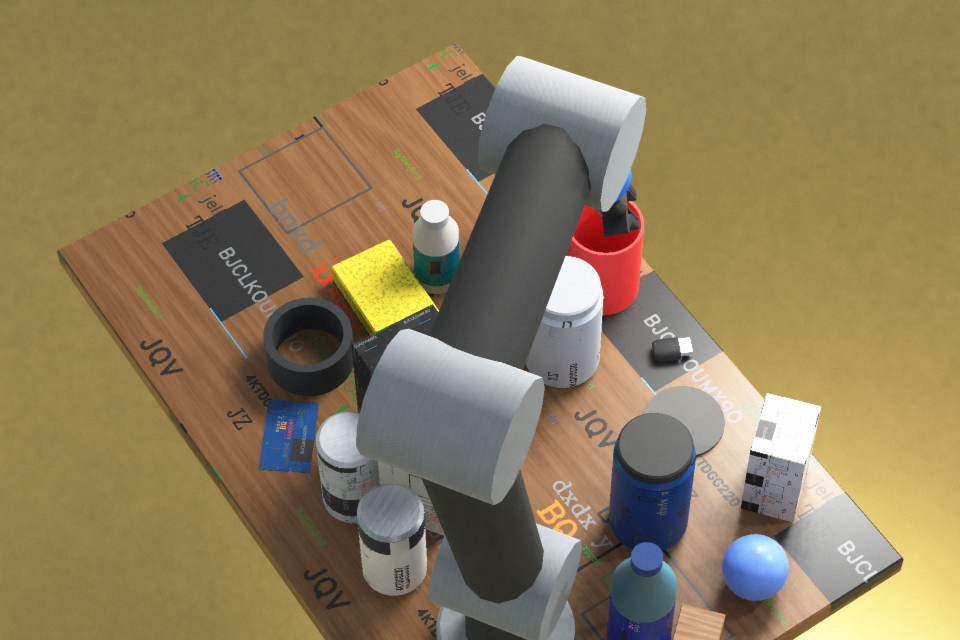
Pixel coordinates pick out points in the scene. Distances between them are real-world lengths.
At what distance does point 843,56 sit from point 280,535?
1845 mm

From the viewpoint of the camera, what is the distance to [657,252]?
3.844 m

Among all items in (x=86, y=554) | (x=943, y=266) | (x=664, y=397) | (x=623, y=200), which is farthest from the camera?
(x=943, y=266)

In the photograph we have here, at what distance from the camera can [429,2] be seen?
413.0 centimetres

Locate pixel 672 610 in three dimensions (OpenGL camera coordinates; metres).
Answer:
(0.185, -0.279, -2.366)

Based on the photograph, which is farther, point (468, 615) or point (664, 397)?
point (664, 397)

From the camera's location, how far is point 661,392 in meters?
2.620

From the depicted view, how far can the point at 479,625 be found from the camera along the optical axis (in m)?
2.365

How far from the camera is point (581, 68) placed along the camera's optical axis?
4049 millimetres

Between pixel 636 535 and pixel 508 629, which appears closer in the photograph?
pixel 508 629

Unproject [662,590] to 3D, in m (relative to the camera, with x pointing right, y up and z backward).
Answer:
(0.173, -0.256, -2.329)

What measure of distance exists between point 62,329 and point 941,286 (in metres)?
1.355

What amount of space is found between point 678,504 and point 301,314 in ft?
1.566

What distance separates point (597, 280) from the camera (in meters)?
2.533

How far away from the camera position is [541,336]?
255.2cm

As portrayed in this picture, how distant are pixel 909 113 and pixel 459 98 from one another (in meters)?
1.354

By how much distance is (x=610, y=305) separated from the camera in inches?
104.93

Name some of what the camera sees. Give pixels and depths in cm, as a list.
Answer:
- plug [671,348]: 263.7 cm
